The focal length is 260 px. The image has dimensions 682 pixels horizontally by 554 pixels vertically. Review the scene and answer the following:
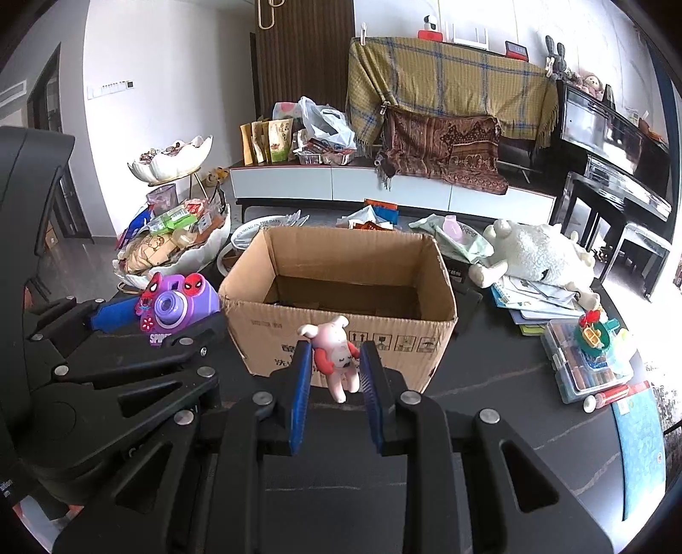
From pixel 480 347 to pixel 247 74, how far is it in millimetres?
4072

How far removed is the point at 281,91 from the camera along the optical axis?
1432 millimetres

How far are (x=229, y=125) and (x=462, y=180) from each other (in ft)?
9.749

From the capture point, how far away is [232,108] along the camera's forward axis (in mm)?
2727

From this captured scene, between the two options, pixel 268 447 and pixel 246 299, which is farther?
pixel 246 299

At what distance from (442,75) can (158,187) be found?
7.945ft

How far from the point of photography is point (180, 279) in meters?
0.152

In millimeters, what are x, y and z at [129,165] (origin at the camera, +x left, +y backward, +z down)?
(433, -389, -237)

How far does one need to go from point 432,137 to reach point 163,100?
2.425 m

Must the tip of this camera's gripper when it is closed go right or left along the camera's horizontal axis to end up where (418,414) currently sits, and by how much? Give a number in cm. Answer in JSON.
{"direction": "right", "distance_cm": 2.3}

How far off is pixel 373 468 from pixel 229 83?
3.784 m

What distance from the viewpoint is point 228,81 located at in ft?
8.047

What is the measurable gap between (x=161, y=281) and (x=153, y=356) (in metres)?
0.080

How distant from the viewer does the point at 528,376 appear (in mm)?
296

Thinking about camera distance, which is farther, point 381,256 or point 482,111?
point 482,111

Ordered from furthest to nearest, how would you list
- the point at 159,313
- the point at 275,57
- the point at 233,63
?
the point at 233,63, the point at 275,57, the point at 159,313

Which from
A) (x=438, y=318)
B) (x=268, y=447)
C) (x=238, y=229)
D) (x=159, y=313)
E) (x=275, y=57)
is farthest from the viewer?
(x=275, y=57)

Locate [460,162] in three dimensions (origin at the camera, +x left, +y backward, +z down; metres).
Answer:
(-0.742, -1.309, -0.676)

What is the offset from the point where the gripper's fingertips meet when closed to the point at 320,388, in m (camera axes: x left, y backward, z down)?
(0.019, -0.195, 0.109)

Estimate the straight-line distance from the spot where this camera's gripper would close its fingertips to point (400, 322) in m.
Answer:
0.101

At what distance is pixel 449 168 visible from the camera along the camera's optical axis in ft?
4.074

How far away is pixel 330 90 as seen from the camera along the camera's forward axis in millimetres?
1367

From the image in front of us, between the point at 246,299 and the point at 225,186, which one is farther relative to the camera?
the point at 225,186

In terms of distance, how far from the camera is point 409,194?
1.301 meters

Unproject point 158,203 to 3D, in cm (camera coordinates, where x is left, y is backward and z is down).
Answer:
(152.5, -183.7, -64.1)

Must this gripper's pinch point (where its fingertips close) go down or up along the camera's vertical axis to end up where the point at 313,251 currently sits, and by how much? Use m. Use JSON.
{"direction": "up", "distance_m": 0.071}

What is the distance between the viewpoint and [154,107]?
161.4 cm
